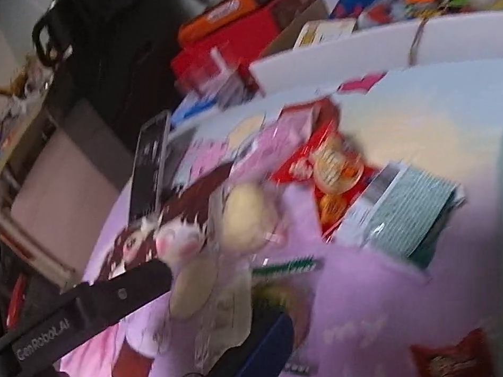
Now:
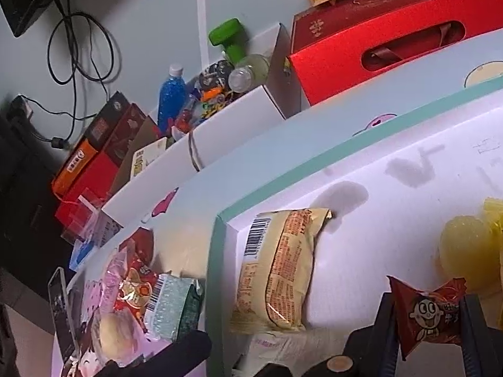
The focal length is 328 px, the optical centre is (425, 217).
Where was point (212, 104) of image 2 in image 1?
[419, 8]
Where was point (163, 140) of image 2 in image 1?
[351, 22]
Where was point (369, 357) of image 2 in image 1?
on the gripper
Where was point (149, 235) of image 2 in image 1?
[335, 110]
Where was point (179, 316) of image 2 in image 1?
[426, 224]
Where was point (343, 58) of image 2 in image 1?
out of view
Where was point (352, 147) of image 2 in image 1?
out of view
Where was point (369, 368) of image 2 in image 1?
on the gripper
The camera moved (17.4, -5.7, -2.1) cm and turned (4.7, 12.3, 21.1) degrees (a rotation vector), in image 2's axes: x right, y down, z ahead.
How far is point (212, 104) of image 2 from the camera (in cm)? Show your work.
Same point in image 1: (419, 8)
Lens distortion: too large to triangulate
Depth by eye: about 50.8 cm
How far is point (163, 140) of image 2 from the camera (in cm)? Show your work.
Same point in image 1: (351, 22)
Lens distortion: too large to triangulate
Depth by eye: about 46.1 cm
